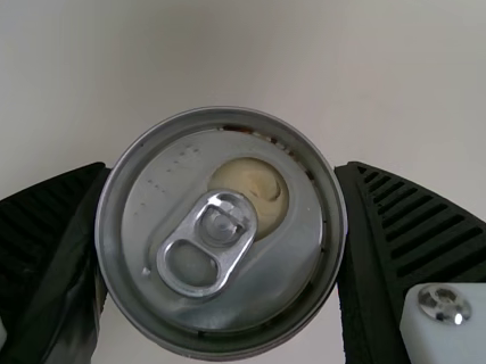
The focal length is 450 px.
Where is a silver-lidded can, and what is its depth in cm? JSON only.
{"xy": [220, 222], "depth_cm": 10.1}
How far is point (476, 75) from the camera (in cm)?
28.3
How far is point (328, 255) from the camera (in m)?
0.102
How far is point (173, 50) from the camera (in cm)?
27.5
